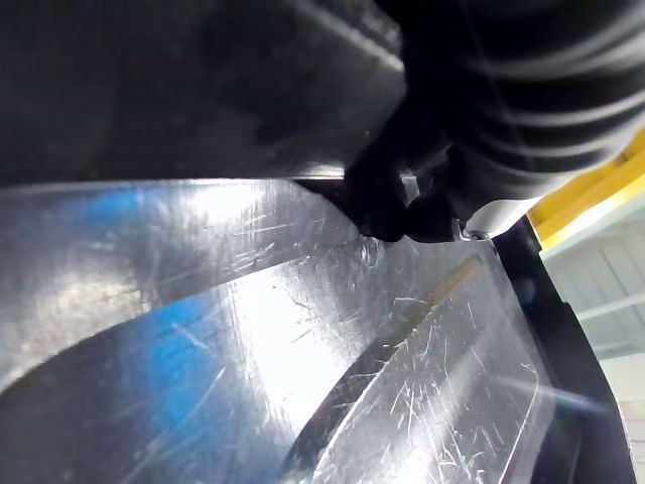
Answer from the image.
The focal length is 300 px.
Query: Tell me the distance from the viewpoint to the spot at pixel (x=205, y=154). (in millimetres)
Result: Around 92 millimetres.
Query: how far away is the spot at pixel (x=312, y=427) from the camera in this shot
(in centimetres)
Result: The depth is 8.9 centimetres.
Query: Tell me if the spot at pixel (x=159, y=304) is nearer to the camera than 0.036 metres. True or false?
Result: false
